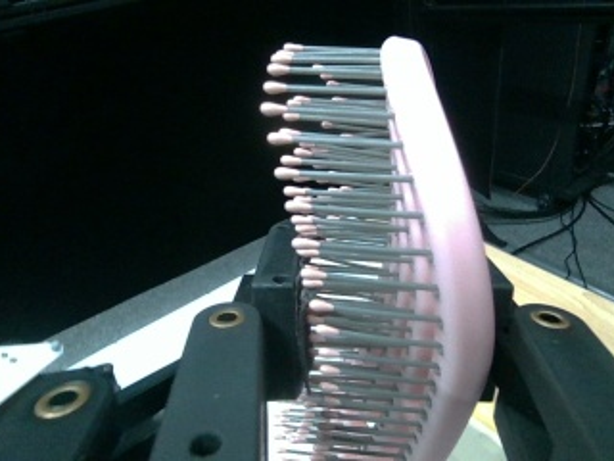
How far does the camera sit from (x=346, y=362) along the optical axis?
8.1 centimetres

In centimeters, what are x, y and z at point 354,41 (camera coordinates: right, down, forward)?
(15.7, -62.4, 136.6)

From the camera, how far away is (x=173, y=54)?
1.098 m

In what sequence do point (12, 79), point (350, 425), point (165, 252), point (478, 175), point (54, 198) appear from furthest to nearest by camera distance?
point (478, 175)
point (165, 252)
point (54, 198)
point (12, 79)
point (350, 425)

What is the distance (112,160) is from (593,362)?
4.075 ft

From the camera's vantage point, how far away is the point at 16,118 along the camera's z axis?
38.58 inches

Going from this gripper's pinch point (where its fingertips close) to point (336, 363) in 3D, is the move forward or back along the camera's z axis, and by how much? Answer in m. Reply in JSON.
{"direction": "back", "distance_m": 0.030}

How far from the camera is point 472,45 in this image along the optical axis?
1341 millimetres

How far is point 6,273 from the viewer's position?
1.130 meters

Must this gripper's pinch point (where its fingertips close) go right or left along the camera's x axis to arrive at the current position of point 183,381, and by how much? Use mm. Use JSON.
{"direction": "left", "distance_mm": 30}

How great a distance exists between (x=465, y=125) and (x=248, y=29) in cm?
82.5

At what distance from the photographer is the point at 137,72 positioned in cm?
107.2

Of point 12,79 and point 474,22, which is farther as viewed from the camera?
point 474,22

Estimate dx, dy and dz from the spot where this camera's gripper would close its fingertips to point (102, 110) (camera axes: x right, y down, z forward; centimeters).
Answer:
(-52.9, -31.1, 95.9)

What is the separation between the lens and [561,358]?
0.200 ft

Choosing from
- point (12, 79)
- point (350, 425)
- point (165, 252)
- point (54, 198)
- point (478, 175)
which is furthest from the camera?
point (478, 175)

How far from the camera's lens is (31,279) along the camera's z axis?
117.7cm

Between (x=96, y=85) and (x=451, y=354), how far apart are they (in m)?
1.173

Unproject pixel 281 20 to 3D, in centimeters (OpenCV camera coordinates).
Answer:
(-7.3, -60.7, 120.4)

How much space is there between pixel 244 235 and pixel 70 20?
80.9 cm

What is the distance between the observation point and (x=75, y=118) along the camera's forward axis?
3.431 feet

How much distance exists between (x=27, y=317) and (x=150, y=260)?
0.366 metres

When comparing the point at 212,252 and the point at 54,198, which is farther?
the point at 212,252

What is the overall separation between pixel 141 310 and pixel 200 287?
0.202 meters

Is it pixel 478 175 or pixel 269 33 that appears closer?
pixel 269 33

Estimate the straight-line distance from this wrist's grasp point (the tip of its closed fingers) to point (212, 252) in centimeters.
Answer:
140.9

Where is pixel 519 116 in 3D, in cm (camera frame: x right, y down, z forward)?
(77.5, -41.7, 148.8)
